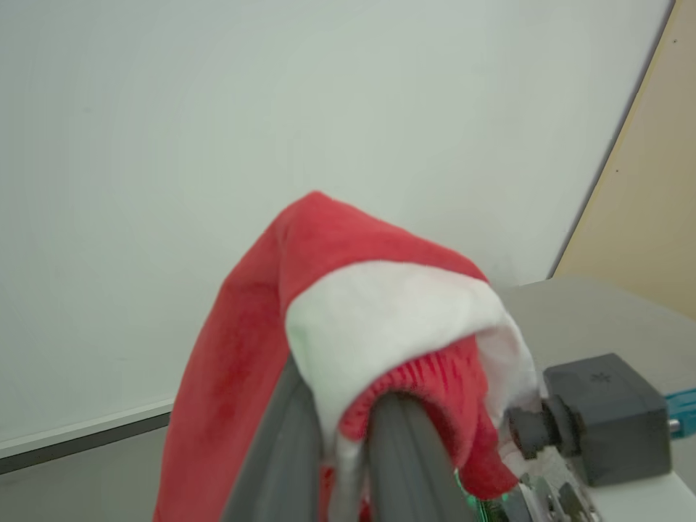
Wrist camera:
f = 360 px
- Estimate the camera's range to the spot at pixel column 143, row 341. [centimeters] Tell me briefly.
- Close to 62.2 centimeters.
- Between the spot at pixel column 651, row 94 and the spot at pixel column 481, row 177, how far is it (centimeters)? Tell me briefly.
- Straight line: 87.8 centimeters.
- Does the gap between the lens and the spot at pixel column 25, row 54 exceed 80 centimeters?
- No
